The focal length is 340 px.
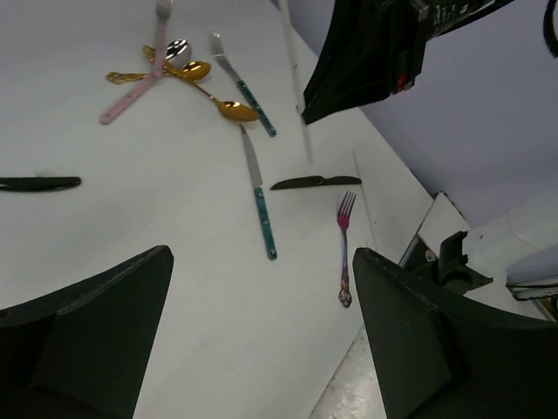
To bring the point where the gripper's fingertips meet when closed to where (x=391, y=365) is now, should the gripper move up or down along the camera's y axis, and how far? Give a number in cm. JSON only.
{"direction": "down", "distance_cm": 3.0}

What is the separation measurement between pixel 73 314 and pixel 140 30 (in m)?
0.582

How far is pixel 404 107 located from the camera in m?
0.762

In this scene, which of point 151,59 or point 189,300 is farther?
point 151,59

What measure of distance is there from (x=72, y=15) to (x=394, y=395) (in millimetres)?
608

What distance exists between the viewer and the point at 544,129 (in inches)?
25.09

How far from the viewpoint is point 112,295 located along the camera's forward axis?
9.7 cm

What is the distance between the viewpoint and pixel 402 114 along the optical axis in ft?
2.539

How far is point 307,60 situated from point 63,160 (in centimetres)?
54.5

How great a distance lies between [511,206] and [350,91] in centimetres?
65.2

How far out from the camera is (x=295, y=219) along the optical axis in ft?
1.817

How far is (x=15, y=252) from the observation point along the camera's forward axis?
1.131ft

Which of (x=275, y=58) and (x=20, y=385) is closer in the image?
(x=20, y=385)

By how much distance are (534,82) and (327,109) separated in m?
0.544

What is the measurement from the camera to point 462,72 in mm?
662

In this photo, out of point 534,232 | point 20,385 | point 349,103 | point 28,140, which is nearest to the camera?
point 20,385

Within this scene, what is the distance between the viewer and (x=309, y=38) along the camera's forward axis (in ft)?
2.627

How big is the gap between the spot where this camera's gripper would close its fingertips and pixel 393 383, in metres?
0.071

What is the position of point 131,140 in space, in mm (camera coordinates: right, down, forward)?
(-195, -100, 458)

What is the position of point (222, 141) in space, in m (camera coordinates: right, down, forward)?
(-0.083, -0.115, 0.538)

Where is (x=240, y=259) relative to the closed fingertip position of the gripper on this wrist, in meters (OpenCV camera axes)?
(-0.044, 0.045, 0.325)

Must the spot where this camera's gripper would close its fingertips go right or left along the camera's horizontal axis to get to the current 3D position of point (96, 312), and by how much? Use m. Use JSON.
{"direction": "left", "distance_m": 0.041}

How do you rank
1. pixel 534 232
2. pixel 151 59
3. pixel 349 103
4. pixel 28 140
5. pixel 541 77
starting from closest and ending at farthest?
pixel 349 103
pixel 28 140
pixel 534 232
pixel 151 59
pixel 541 77

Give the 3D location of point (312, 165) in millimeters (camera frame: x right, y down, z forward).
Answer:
(68, -90, 625)

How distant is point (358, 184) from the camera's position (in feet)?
2.201

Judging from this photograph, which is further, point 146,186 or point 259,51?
point 259,51

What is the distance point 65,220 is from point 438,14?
40.8cm
